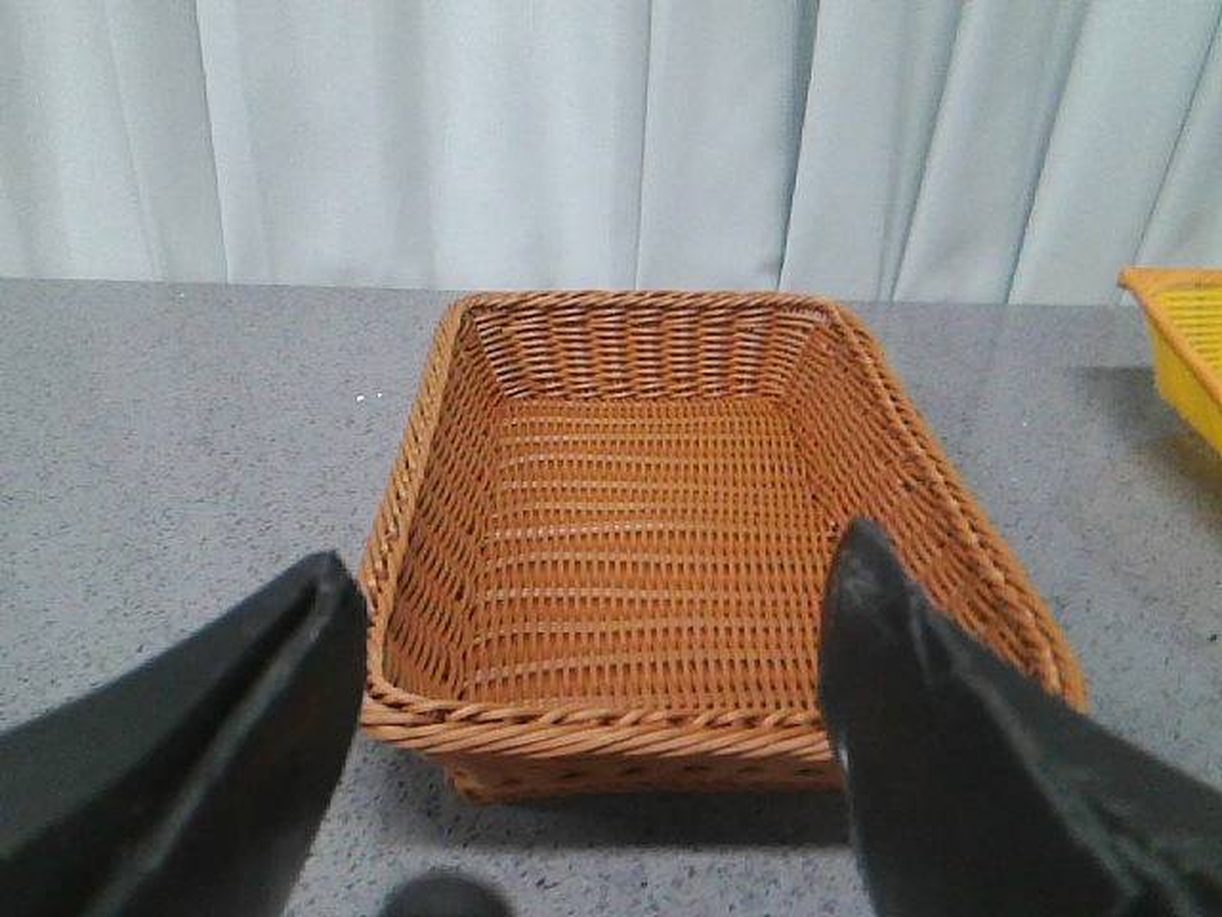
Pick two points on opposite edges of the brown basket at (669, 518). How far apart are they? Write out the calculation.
True size ≈ 24.3 cm
Edges: (367, 551), (991, 529)
Size in pixels = √((991 − 367)² + (551 − 529)²) = 624 px
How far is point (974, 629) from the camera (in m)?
0.353
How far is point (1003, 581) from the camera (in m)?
0.348
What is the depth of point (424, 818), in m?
0.324
